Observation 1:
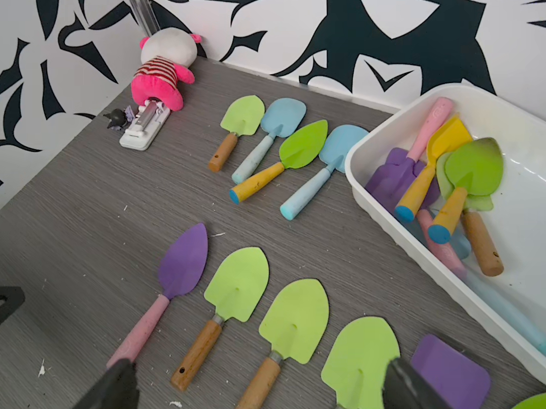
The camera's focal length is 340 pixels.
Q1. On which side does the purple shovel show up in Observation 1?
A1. right

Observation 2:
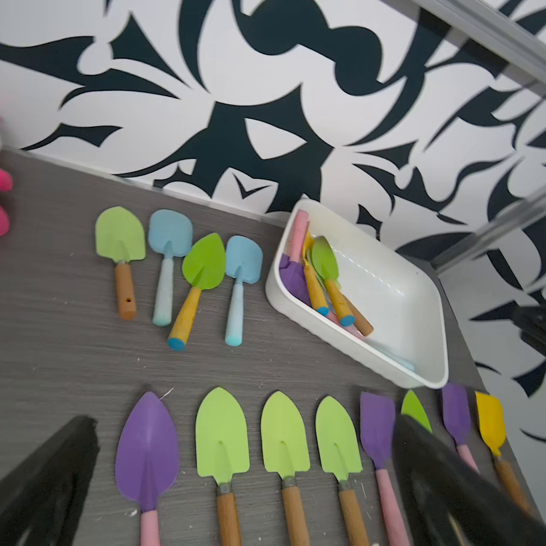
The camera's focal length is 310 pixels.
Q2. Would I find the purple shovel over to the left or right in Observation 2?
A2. left

